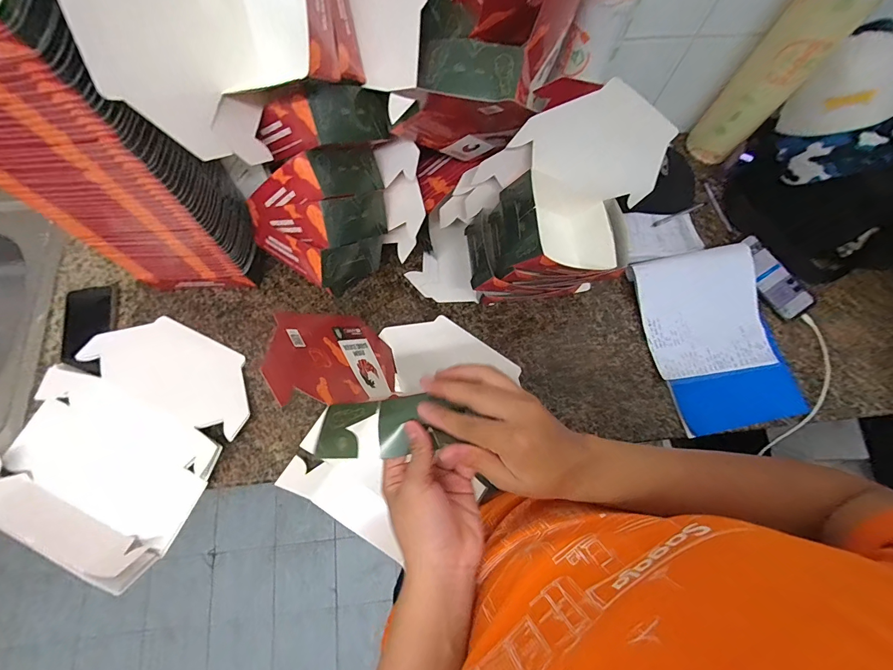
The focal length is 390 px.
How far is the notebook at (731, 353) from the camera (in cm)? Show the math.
Edge pixels: (680, 254), (745, 429)
True span ≈ 32.3 cm
Span in pixels = √((745 - 680)² + (429 - 254)²) = 187 px
Depth = focal length · true span / span in pixels = 390 · 32.3 / 187 = 67.4 cm
